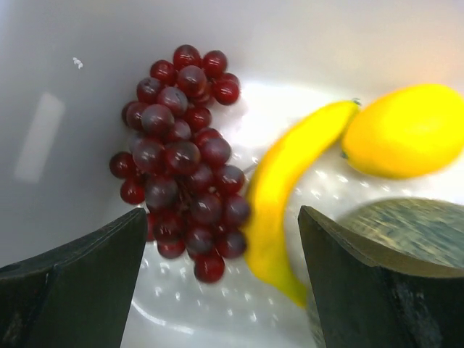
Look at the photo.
**Question:** If this photo were mirrored side-to-side, on which side of centre would the dull-green melon be: right or left?
[A] left
[B] right
**Answer:** A

**Question:** If I put my fingers on the left side of the orange-yellow lemon, from the camera's view, are they between the orange-yellow lemon and the banana?
[A] yes
[B] no
**Answer:** A

**Question:** If the banana and the orange-yellow lemon traded places in a tray, with the orange-yellow lemon moving to where the banana is, which way in the image would the orange-yellow lemon move, left or right?
[A] right
[B] left
**Answer:** B

**Question:** Cutting a taut straight cable from the camera to each object, which object, the dull-green melon or the banana, gets the longer cable?
[A] the dull-green melon
[B] the banana
**Answer:** B

**Question:** Stretching a string straight from the camera to each, which of the banana or the dull-green melon needs less string?
[A] the banana
[B] the dull-green melon
**Answer:** B

**Question:** Scanning the photo from top to bottom, do you reach the banana after the orange-yellow lemon?
[A] yes
[B] no
**Answer:** A

